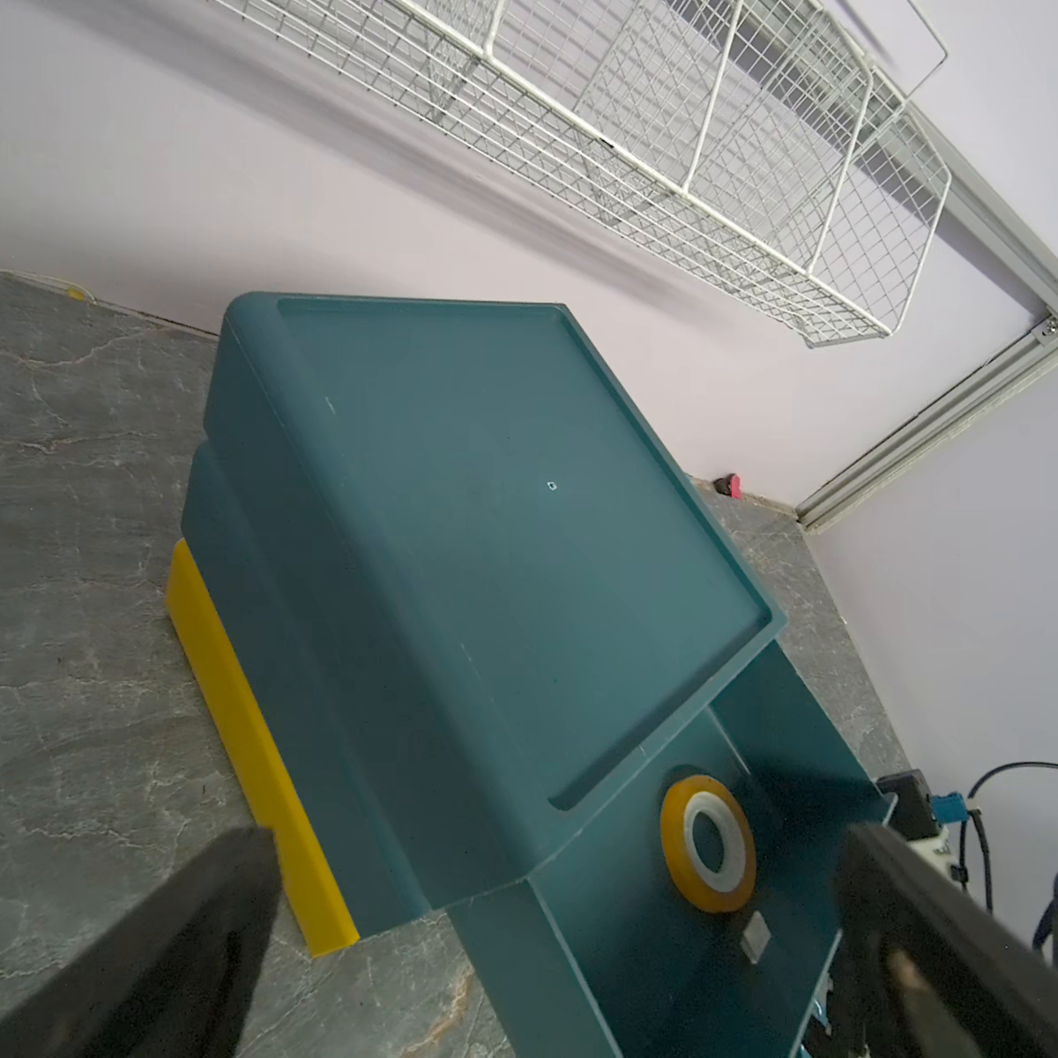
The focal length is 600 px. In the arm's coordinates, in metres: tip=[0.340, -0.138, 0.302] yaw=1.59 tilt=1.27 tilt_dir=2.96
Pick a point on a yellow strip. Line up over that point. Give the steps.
Yellow strip: pixel (317, 901)
Going straight down, the gripper lands at: (218, 1021)
Error right in the picture ≈ 0.022 m
Error up in the picture ≈ 0.039 m
Picture right, in the arm's axes = (cos(yaw), sin(yaw)) = (cos(1.59), sin(1.59)) = (-0.019, 1.000)
Picture up, in the arm's axes = (-sin(yaw), cos(yaw)) = (-1.000, -0.019)
Move = error right × picture right + error up × picture up = 0.022 × (-0.019, 1.000) + 0.039 × (-1.000, -0.019) = (-0.039, 0.021) m
New position = tip + move = (0.340, -0.138) + (-0.039, 0.021) = (0.301, -0.117) m
Distance to move = √((-0.039)² + 0.021²) = 0.044 m
Lined up before the move (within 0.02 m)? 0.044 ≥ 0.02, so no
